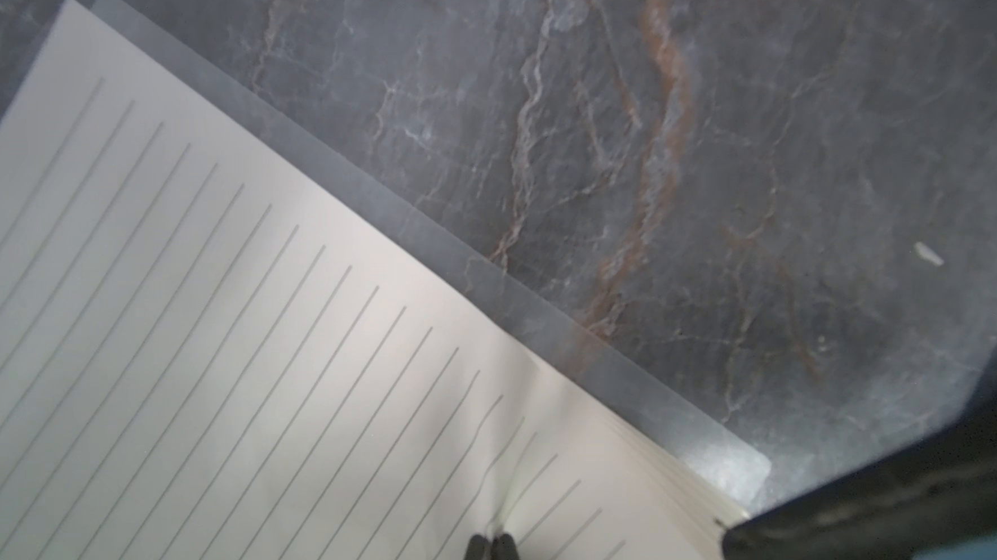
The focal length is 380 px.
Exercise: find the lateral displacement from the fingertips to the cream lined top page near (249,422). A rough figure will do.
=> For the cream lined top page near (249,422): 0.06 m to the left.
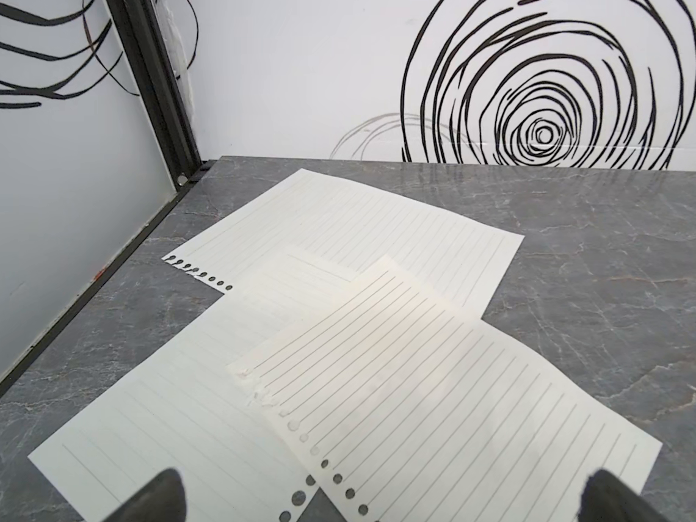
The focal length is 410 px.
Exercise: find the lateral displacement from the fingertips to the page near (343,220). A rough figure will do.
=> For the page near (343,220): 0.04 m to the left.
